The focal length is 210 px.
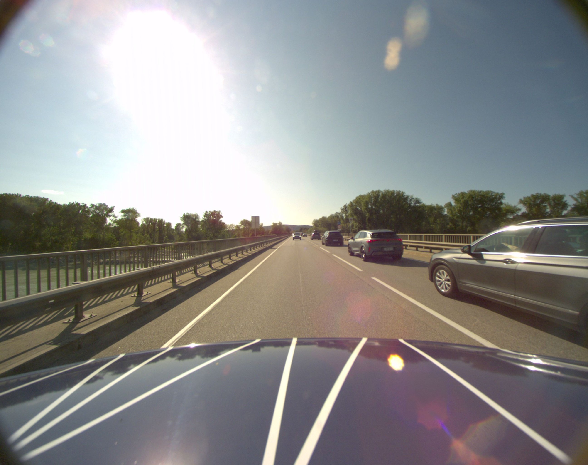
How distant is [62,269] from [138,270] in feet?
6.61

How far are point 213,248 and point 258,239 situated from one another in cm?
1446

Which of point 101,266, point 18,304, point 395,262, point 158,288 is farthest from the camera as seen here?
point 395,262

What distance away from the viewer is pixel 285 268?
9.92 meters

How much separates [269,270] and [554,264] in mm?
8143

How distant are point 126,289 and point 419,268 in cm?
968

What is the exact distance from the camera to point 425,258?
11186mm

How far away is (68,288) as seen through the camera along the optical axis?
14.1 ft

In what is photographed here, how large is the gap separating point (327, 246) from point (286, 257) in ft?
31.0

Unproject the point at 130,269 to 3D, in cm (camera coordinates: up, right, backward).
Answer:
(-100, -472, -593)

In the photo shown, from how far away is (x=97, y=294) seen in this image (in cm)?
339

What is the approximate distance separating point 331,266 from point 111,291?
796cm

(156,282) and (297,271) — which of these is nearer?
(156,282)

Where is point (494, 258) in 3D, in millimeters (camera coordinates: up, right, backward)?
(-413, 3439, -3556)

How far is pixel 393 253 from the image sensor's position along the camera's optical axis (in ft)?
30.2

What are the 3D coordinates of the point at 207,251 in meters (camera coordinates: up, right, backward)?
(-0.89, -4.68, -11.04)

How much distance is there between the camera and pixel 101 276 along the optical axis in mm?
5036

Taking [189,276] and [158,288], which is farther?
[189,276]

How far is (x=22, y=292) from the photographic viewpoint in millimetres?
3569

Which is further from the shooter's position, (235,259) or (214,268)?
(235,259)

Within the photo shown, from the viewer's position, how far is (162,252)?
24.2 ft

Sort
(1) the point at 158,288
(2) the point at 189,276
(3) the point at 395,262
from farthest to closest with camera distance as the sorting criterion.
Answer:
(3) the point at 395,262
(2) the point at 189,276
(1) the point at 158,288

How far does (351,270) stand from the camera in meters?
8.64
